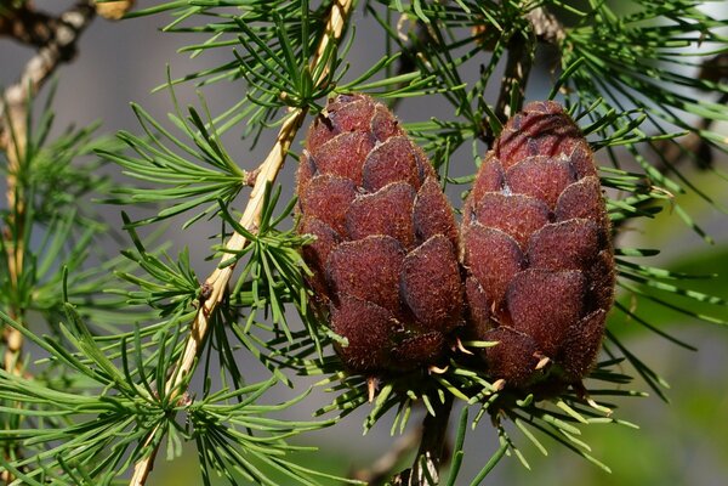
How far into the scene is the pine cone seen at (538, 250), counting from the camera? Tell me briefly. I'd estimate 0.174 metres.
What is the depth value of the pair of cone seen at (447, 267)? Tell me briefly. It's 0.174 metres away.
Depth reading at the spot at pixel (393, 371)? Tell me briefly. I'd say 0.178 metres.
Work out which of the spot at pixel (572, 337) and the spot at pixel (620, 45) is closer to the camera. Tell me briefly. The spot at pixel (572, 337), by the look of it.
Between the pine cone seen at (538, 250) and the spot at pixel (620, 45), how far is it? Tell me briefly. 0.058 metres
